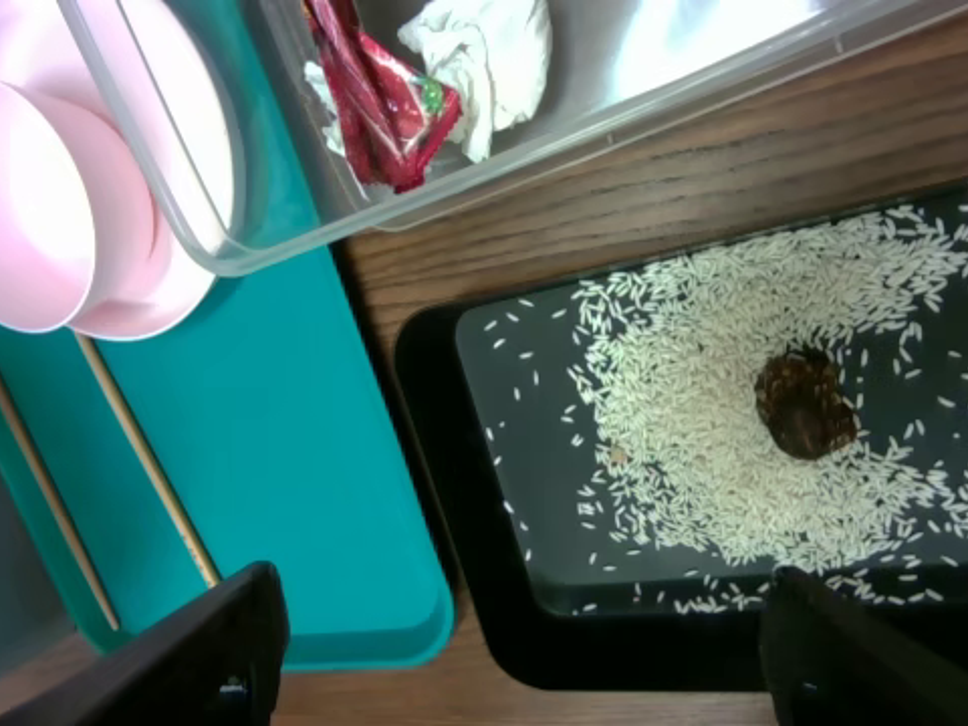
Distance from the jaw tips to the plate at x=9, y=41 along the approach axis? Use centimeters. Number only. 29.0
Left or right: which way must the jaws travel to line up with the plate at x=9, y=41? left
Gripper frame: the plate at x=9, y=41's up/down offset from the tool axis? Use centimeters. Number only. Positive means up. 8.2
